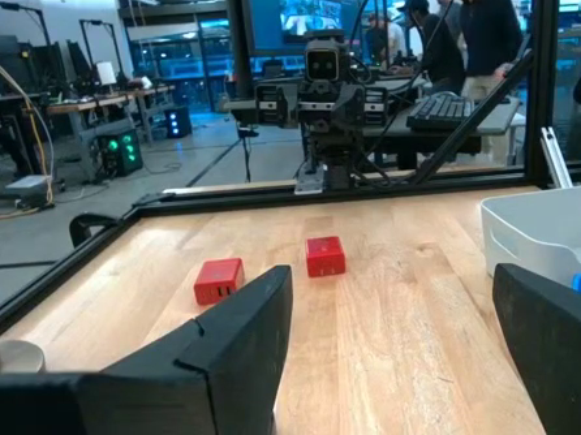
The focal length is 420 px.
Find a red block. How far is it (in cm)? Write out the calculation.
Location: (325, 252)
Edges: (306, 258), (342, 255)
Apparent span = sqrt((342 - 306)^2 + (258 - 255)^2) = 36 px
Actual span: about 4.4 cm
Depth = focal length * actual span / apparent span = 420 * 4.4 / 36 = 51.3 cm
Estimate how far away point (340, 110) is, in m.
0.546
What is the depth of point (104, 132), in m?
4.516
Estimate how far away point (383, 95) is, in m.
0.577
